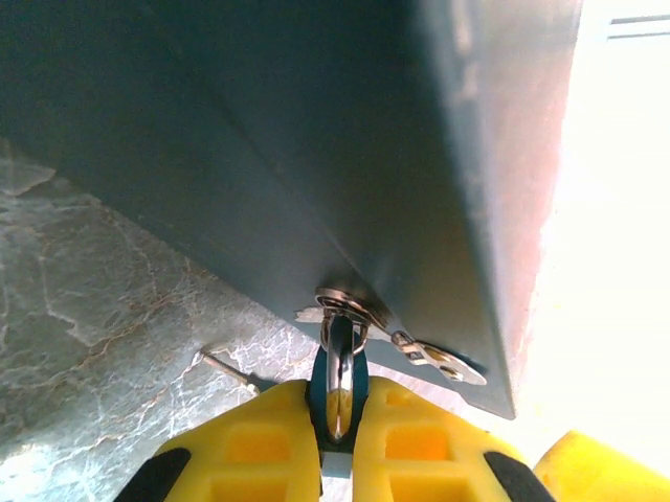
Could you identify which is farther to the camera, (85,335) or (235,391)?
(235,391)

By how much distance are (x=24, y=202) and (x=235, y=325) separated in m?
0.06

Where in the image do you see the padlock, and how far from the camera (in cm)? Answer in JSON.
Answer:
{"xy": [338, 366], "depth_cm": 7.5}

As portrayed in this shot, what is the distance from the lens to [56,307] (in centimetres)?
7.7

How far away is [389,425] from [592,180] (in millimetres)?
636

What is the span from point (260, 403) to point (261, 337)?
0.171 ft

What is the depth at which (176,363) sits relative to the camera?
0.10 m

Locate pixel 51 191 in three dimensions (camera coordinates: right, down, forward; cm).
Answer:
(-4.9, -1.1, 7.2)

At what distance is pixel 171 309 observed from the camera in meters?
0.10

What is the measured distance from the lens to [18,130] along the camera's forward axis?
0.204 ft

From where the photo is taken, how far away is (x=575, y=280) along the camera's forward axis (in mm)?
565

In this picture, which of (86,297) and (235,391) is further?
(235,391)

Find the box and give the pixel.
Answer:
[262,135]

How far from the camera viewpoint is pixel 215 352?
11.6cm

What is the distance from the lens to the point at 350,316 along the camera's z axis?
8.3 cm

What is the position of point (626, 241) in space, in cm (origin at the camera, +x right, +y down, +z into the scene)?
(39.8, -1.5, 54.7)

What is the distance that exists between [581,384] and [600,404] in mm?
30

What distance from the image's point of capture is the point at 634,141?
1.845 feet

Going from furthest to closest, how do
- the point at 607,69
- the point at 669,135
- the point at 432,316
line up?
the point at 607,69, the point at 669,135, the point at 432,316
